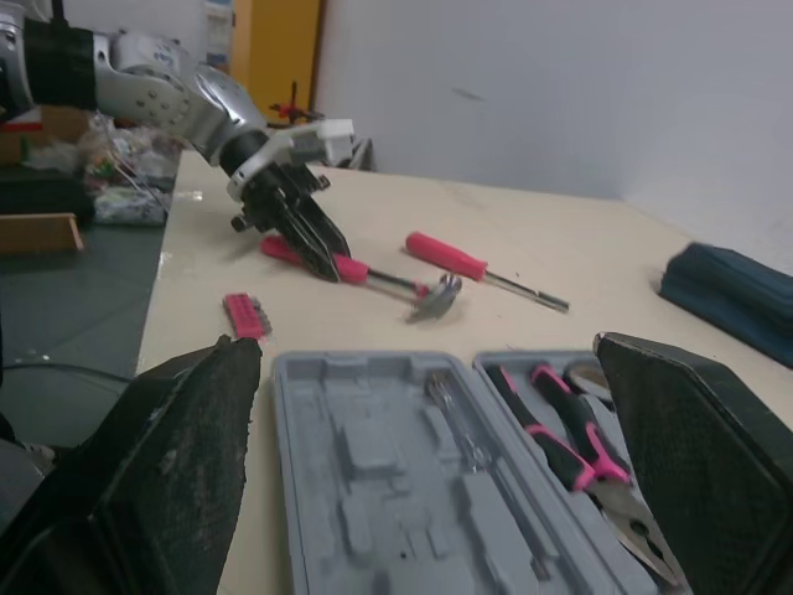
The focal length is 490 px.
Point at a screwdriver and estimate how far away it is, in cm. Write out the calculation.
Location: (428, 248)
Opposite edges: (406, 239), (568, 309)
Apparent span = sqrt((568 - 406)^2 + (309 - 239)^2) = 176 px
True span ≈ 17.1 cm
Depth = focal length * true span / apparent span = 490 * 17.1 / 176 = 47.6 cm
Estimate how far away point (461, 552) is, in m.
0.201
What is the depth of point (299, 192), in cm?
40.8
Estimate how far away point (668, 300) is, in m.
0.540
